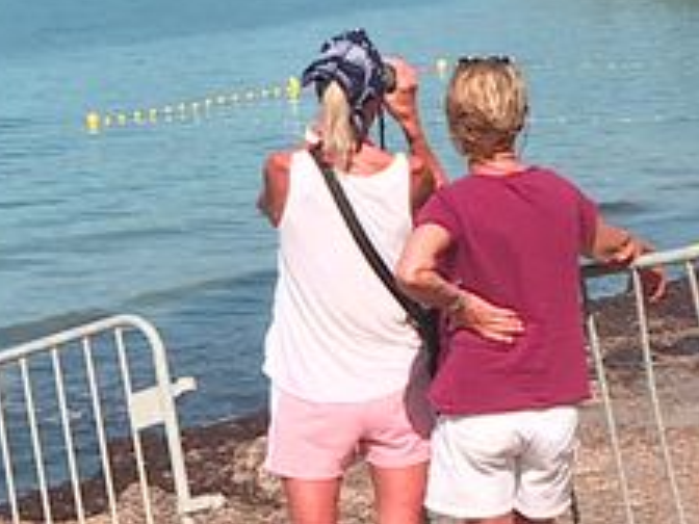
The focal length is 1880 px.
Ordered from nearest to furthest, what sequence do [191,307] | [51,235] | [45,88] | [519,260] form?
[519,260] → [191,307] → [51,235] → [45,88]

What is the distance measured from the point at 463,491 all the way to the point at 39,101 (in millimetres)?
57329

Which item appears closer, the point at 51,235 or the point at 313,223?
the point at 313,223

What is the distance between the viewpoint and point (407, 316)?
5.23m

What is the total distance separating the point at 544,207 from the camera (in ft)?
16.7

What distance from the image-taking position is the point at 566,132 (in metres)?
47.0

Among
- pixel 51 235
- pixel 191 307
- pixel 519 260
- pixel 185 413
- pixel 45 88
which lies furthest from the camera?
pixel 45 88

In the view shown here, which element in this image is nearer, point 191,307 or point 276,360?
point 276,360

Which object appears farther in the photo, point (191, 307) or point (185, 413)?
point (191, 307)

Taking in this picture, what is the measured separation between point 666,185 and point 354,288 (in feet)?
102

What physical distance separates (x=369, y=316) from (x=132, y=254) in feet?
80.0

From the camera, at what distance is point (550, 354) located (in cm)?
509

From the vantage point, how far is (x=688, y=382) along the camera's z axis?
51.1 feet

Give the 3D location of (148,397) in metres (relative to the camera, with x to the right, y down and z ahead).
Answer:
(-0.67, 0.46, 6.29)

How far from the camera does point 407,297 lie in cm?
521

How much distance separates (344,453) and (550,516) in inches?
23.2

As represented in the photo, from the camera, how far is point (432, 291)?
4.99m

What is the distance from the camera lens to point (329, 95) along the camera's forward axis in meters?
5.13

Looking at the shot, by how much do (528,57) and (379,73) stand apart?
67.8 meters

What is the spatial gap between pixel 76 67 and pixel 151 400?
72.5 metres

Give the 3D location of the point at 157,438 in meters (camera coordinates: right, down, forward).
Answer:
(-1.53, 1.41, 14.97)

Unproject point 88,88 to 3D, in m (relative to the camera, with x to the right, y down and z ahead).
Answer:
(-9.16, -6.10, 65.61)

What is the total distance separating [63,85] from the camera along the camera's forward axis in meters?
67.5
